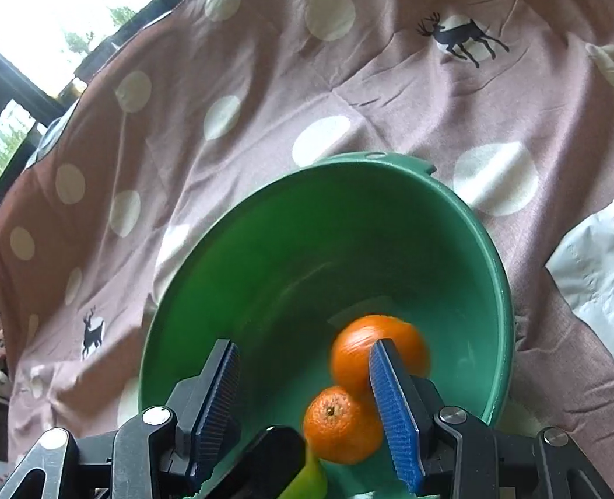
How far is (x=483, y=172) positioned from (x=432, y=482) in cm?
22.1

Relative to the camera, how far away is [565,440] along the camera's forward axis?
59mm

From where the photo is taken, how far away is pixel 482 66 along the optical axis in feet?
0.950

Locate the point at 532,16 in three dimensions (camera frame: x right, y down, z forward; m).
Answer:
(0.239, -0.249, 0.266)

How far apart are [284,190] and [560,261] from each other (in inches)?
6.66

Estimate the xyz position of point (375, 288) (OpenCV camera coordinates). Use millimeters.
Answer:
(43, 25, 224)

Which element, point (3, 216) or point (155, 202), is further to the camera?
point (3, 216)

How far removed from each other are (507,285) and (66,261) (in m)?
0.685

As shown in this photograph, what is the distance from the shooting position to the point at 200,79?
0.463 metres

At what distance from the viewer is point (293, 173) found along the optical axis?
0.682ft

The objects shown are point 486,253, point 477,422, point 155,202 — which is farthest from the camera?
point 155,202

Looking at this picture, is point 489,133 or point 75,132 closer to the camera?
point 489,133

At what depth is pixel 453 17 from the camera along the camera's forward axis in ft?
1.022

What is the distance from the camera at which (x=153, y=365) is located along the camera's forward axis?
0.659ft

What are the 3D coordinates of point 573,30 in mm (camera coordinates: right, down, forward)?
(284, -235, 250)

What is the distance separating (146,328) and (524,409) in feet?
1.014

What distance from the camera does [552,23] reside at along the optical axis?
0.262 metres

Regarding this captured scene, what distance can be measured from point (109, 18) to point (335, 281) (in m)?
1.265

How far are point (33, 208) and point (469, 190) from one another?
692 mm

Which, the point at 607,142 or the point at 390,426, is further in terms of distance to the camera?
the point at 607,142

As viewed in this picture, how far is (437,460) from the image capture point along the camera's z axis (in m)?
0.067

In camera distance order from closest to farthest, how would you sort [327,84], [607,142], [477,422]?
[477,422], [607,142], [327,84]

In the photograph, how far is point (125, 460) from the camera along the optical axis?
59 mm
